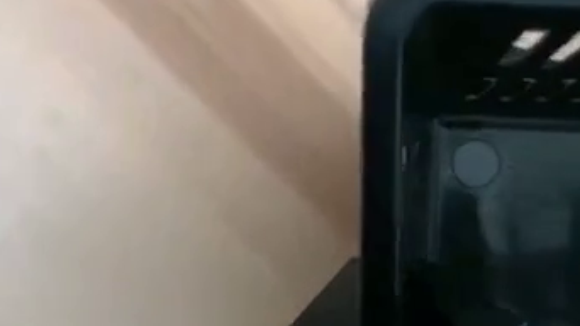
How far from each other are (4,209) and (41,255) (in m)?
0.014

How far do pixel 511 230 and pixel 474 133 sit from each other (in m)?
0.027

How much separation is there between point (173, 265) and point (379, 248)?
0.087 meters

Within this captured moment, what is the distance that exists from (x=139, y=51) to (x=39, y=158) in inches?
1.46

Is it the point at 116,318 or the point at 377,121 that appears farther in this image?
the point at 116,318

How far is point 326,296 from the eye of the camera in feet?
0.280

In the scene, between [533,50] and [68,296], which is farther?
[68,296]

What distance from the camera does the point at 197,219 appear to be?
14.8 cm

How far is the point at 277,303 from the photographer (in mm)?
151

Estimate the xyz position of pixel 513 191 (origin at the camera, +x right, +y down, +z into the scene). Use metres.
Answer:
(0.058, 0.007, 0.138)

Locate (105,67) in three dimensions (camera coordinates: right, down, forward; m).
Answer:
(-0.047, -0.025, 0.148)

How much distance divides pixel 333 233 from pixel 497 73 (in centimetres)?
7.1

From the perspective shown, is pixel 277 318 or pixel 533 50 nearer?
pixel 533 50

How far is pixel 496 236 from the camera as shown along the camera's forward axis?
13.8 centimetres

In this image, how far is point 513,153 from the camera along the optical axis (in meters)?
0.138

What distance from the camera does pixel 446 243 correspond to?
139 mm

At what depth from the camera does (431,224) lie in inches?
5.51

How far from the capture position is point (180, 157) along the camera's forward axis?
0.490 ft

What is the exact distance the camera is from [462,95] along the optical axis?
0.120 m

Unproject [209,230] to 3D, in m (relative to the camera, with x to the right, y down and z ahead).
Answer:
(-0.021, 0.018, 0.149)
